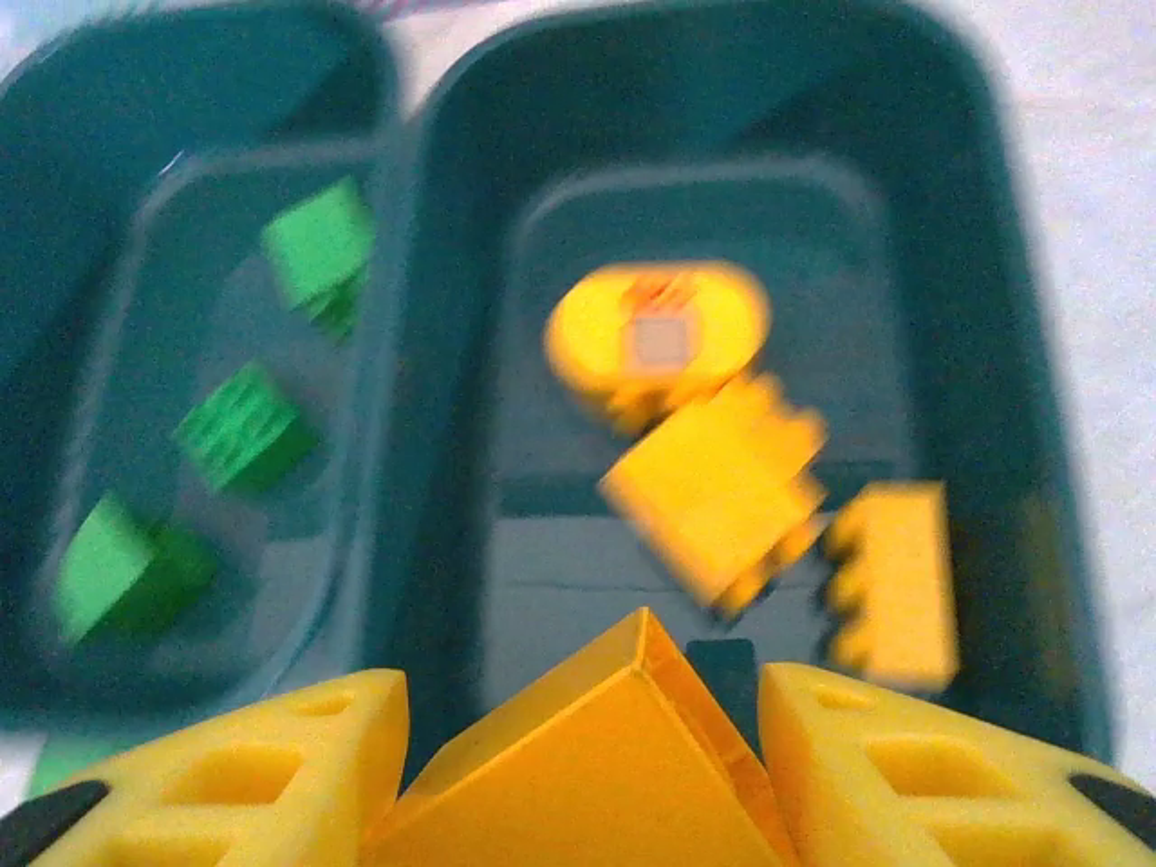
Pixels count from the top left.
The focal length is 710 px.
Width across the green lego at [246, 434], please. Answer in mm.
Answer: ~37 mm
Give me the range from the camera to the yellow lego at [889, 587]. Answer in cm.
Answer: ~18.0 cm
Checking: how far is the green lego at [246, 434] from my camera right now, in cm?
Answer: ~24.2 cm
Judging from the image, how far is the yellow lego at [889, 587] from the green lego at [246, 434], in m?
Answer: ~0.206 m
